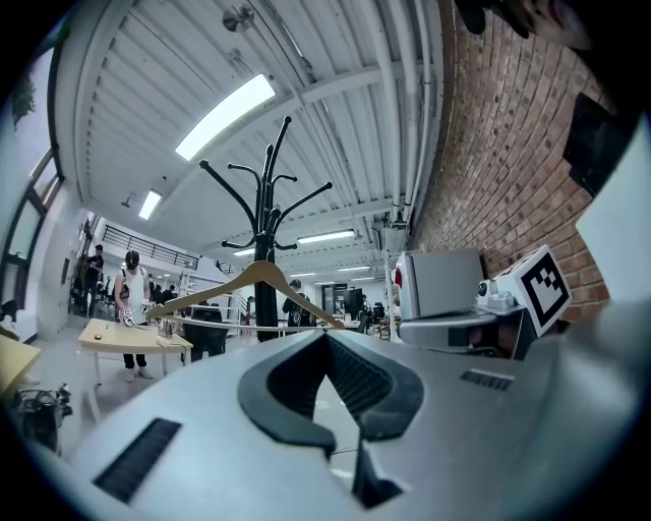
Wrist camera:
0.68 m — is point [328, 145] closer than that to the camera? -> no
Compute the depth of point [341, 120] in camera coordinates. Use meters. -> 1.265 m
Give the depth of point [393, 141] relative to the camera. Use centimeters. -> 116.8 cm
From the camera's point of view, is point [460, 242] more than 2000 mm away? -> no
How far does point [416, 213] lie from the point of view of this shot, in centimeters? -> 235.4 cm
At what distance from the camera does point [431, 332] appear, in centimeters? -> 12.0 cm
